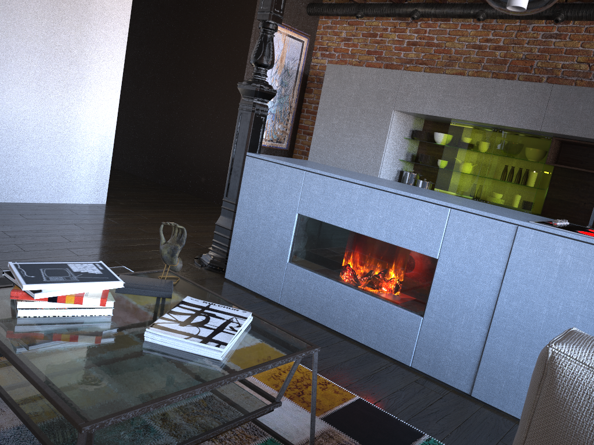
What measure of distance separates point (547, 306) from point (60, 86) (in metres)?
4.03

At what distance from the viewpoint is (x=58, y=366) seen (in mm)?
1164

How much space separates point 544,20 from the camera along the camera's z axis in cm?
489

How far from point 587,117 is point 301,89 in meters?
3.53

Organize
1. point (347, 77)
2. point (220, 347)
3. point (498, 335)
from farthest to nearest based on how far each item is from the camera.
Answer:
1. point (347, 77)
2. point (498, 335)
3. point (220, 347)

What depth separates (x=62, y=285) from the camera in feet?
4.60

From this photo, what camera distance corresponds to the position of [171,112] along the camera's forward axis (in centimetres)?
667

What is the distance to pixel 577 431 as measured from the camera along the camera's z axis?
116cm

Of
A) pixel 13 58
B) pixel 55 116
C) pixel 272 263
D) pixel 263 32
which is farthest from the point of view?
pixel 55 116

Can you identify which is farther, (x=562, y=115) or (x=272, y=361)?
(x=562, y=115)

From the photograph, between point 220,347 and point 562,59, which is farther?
point 562,59

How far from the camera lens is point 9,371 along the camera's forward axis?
1486mm

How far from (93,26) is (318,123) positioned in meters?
2.43

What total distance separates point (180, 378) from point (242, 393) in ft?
1.46

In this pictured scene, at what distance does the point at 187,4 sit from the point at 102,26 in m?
2.26

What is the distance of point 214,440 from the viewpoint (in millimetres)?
1664

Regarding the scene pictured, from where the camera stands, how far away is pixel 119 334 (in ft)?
4.54

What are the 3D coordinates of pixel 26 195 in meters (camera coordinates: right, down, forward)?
(-2.29, -0.26, 4.35)

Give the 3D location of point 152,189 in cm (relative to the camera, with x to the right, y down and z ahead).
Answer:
(-176, -44, 627)

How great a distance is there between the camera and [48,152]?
4.39 meters

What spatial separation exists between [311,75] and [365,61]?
81 centimetres

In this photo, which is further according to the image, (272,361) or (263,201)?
(263,201)

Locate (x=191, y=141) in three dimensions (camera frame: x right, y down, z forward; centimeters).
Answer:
(-132, -105, 643)
